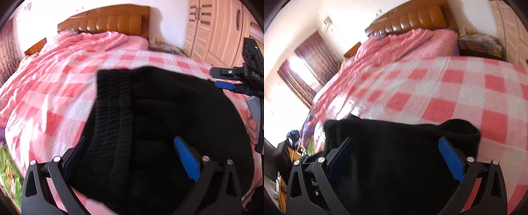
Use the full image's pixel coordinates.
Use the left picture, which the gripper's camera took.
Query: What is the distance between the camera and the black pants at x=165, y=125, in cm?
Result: The z-distance from the camera to the black pants at x=165, y=125 is 11.3 cm.
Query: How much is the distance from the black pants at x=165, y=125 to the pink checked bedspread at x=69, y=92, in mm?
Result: Taking depth into account, the black pants at x=165, y=125 and the pink checked bedspread at x=69, y=92 are 252 mm apart.
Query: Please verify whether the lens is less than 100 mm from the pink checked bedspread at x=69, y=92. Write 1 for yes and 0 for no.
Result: 0
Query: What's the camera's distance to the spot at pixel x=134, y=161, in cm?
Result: In camera coordinates, the spot at pixel x=134, y=161 has a depth of 8.0 cm.
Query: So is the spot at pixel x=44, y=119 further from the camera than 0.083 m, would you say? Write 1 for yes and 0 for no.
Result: 1
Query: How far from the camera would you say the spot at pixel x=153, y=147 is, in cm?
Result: From the lens, the spot at pixel x=153, y=147 is about 9.1 cm away.
